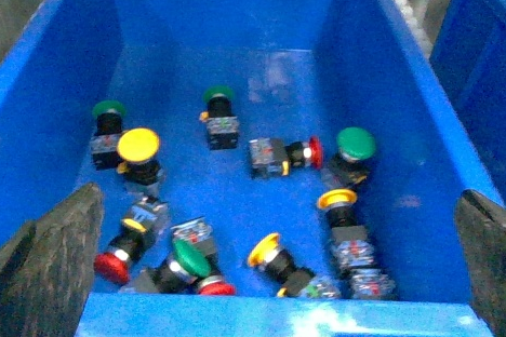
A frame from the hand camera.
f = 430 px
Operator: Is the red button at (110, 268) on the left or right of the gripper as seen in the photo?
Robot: left
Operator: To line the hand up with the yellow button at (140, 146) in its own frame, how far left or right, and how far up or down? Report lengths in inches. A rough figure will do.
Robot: 4 in left, 7 in down
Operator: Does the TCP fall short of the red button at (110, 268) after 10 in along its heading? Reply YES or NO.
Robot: NO
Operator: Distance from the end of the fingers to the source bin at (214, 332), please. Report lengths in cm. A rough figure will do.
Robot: roughly 13 cm
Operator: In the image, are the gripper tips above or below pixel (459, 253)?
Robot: above
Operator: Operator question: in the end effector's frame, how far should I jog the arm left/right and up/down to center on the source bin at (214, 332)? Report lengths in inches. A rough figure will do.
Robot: 1 in left, 5 in down
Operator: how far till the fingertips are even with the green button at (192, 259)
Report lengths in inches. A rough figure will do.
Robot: roughly 6 in
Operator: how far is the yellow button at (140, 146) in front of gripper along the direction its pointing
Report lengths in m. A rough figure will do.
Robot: roughly 0.27 m
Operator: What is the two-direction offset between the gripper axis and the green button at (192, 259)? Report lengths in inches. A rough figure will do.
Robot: 2 in left, 8 in down
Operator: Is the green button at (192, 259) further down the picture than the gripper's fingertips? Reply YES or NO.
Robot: YES
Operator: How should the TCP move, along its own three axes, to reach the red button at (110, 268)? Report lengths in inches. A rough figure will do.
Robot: 4 in left, 9 in down, 6 in forward
